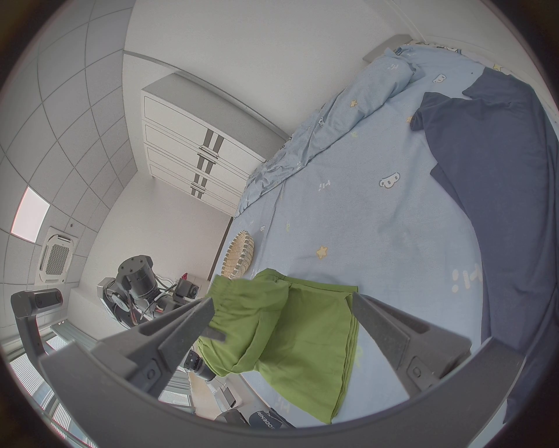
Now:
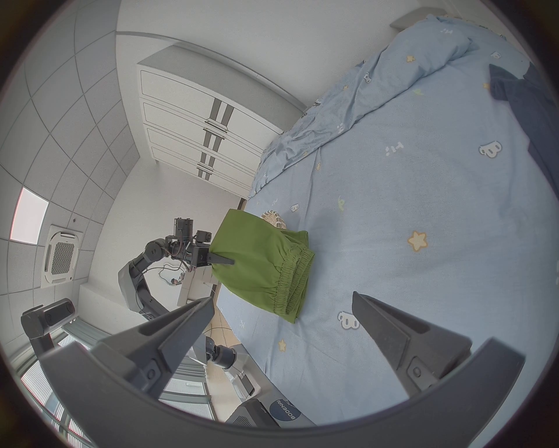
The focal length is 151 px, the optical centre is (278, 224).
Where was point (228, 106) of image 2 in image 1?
[219, 136]
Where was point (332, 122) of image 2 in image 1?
[293, 160]
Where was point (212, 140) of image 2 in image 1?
[205, 164]
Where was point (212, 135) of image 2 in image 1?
[205, 159]
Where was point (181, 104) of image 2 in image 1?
[179, 130]
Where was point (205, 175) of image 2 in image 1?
[197, 193]
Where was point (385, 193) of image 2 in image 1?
[311, 219]
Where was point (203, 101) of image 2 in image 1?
[198, 130]
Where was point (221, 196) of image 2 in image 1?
[211, 213]
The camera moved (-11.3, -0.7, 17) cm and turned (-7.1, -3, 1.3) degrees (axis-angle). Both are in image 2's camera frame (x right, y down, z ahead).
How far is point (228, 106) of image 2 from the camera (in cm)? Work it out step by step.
Same point in image 1: (219, 136)
Lens distortion: too large to triangulate
Estimated depth ≈ 102.7 cm
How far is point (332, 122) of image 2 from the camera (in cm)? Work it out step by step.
Same point in image 1: (293, 160)
Lens distortion: too large to triangulate
Estimated depth ≈ 52.3 cm
